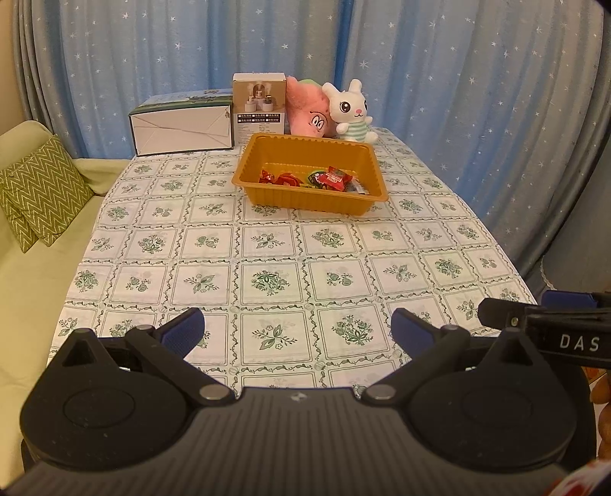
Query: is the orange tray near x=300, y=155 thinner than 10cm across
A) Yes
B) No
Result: B
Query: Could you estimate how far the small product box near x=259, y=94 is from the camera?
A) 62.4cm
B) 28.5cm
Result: A
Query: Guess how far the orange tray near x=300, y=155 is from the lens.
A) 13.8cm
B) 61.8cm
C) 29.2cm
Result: B
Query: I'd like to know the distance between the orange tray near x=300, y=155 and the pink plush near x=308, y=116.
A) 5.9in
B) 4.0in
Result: A
